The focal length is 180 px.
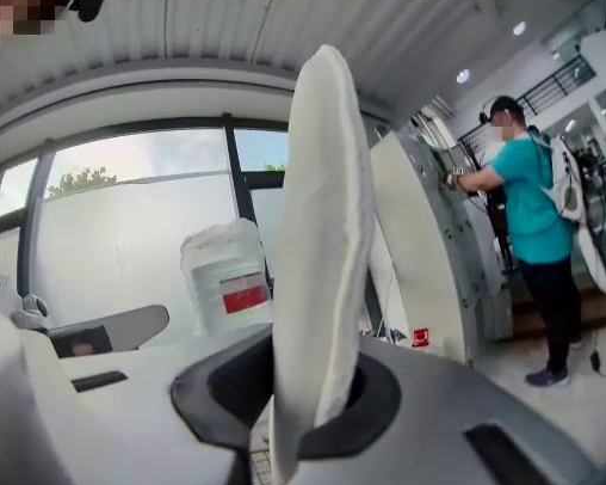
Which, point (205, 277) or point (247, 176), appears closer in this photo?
point (205, 277)

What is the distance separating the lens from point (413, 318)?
3.770ft

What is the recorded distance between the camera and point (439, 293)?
97.6cm

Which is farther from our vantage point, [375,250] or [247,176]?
[375,250]

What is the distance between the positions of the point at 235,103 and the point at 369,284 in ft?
6.157

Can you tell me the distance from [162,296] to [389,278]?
5.075 ft

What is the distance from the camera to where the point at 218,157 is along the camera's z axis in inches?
48.51

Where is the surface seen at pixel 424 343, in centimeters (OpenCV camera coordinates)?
(74.4, 61.1, 91.4)

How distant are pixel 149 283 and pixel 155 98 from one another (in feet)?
4.306

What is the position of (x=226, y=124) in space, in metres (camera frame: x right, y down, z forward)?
(-0.608, -0.952, 1.214)

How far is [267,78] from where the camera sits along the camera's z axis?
3.694 ft

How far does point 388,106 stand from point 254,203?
7.456 feet

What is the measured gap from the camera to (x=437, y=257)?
972 mm

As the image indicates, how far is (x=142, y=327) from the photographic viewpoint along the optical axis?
102mm

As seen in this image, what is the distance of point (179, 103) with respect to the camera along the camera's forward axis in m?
0.973

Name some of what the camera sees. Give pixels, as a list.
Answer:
- cushion (320,235)

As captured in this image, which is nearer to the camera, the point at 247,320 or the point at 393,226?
the point at 247,320

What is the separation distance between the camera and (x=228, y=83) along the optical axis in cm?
104.8
